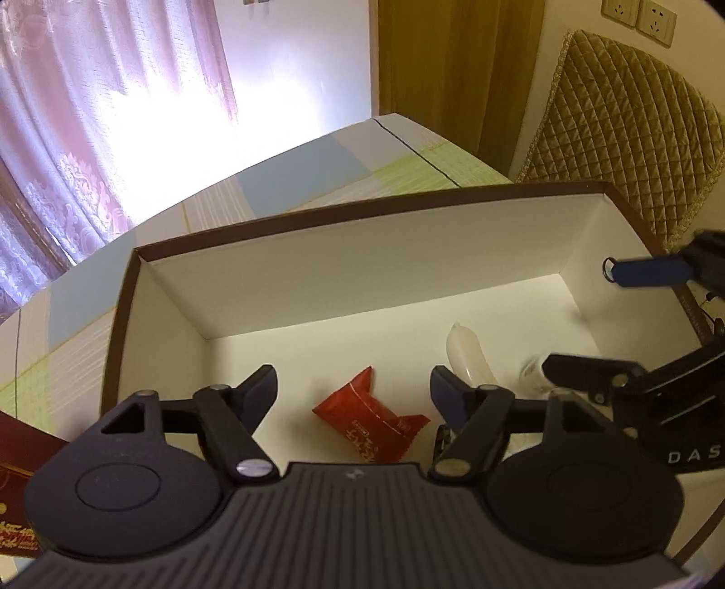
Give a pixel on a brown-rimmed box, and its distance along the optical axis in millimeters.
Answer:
(317, 215), 185 millimeters

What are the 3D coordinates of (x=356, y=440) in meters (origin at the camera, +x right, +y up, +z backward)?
(0.001, -0.095, -0.198)

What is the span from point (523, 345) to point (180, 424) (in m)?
0.253

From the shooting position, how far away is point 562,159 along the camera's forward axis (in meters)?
0.632

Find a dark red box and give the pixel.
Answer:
(18, 476)

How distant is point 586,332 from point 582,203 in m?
0.119

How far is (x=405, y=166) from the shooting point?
1.289ft

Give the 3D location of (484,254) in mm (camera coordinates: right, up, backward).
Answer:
(97, 26, -239)

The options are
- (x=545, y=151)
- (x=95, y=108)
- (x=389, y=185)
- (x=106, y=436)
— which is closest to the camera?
(x=106, y=436)

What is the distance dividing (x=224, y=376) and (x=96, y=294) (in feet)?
0.680

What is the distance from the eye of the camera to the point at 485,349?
251mm

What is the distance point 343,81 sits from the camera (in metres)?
0.504

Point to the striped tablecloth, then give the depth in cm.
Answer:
[295, 181], 38.6 cm

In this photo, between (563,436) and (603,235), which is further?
(603,235)

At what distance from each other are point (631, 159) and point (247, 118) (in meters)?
1.168

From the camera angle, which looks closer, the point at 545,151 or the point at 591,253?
the point at 591,253

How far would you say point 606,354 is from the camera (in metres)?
0.231

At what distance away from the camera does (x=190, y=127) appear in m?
1.020

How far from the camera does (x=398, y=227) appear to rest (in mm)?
200

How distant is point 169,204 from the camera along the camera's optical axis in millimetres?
1191

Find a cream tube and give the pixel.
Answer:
(469,358)

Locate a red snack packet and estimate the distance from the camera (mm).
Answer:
(367, 422), 201 mm
